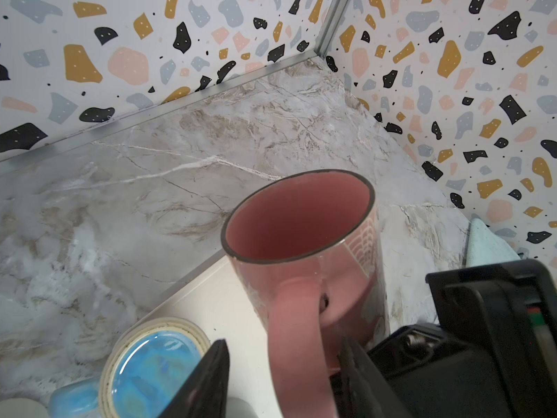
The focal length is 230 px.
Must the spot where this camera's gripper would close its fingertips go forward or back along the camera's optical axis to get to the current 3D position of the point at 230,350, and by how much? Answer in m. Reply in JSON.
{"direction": "forward", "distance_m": 0.213}

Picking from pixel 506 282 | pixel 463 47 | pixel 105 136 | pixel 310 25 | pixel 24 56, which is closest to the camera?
pixel 506 282

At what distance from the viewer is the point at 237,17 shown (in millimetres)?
439

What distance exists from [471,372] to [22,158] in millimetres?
510

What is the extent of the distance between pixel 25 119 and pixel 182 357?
0.364 m

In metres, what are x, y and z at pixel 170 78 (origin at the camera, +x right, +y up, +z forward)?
(-0.191, 0.216, 0.433)

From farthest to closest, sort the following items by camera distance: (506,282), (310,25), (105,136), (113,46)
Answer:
(310,25) → (105,136) → (113,46) → (506,282)

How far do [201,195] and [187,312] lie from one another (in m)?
0.165

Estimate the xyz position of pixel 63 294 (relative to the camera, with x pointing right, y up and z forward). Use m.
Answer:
(-0.255, -0.095, 0.284)

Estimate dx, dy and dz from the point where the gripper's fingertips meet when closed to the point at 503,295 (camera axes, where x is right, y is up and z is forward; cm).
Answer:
(7.6, 2.5, -1.4)

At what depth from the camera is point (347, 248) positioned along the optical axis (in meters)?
0.095

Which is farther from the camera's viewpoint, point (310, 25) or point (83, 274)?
point (310, 25)

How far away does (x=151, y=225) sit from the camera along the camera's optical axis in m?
0.343

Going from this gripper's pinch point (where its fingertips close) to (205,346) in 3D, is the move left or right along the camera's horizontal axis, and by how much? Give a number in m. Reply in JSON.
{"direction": "left", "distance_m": 0.068}

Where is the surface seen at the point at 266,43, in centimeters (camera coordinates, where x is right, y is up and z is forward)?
(-2.6, 34.2, 53.3)

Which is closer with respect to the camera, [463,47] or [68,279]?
[68,279]

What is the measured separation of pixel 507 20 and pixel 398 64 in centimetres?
19.4

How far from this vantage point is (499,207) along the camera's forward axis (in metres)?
0.562

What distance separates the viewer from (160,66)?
0.402 meters

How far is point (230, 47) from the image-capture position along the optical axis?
47.5 centimetres

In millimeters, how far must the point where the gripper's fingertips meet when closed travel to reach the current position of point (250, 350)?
256

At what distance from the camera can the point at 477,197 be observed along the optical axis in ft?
1.924

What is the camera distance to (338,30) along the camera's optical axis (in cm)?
62.8

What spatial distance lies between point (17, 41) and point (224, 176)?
263mm

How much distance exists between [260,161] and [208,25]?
0.737ft

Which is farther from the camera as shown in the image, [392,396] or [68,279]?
[68,279]

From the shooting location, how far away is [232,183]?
0.408 meters
